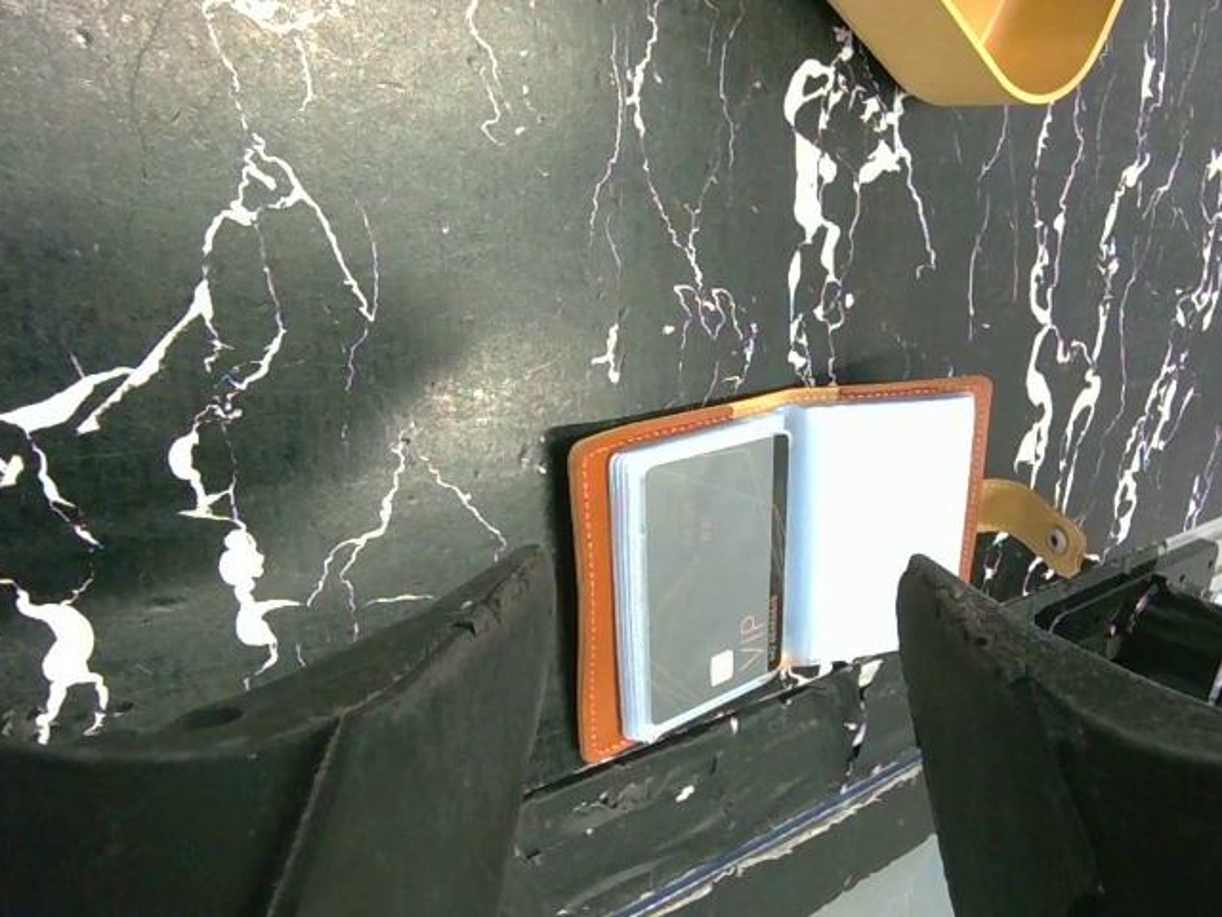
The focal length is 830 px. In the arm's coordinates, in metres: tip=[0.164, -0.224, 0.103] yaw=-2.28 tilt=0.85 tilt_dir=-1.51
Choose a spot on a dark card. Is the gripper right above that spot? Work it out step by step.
Dark card: at (715, 554)
Spot straight below the gripper: (509, 450)
Offset right in the picture ≈ 0.056 m
Offset up in the picture ≈ -0.041 m
Picture right, in the arm's axes = (cos(yaw), sin(yaw)) = (cos(-2.28), sin(-2.28)) = (-0.651, -0.759)
Picture up, in the arm's axes = (-sin(yaw), cos(yaw)) = (0.759, -0.651)
Move = offset right × picture right + offset up × picture up = 0.056 × (-0.651, -0.759) + (-0.041) × (0.759, -0.651) = (-0.068, -0.016) m
Goal = tip + move = (0.164, -0.224) + (-0.068, -0.016) = (0.096, -0.240) m
Distance to move = √((-0.068)² + (-0.016)²) = 0.070 m
Lined up (within 0.02 m)? 0.070 ≥ 0.02, so no
